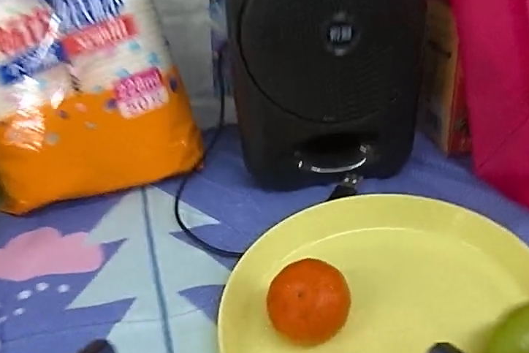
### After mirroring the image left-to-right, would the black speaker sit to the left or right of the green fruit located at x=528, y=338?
Right.

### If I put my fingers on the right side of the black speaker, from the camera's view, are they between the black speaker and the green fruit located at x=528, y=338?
Yes.

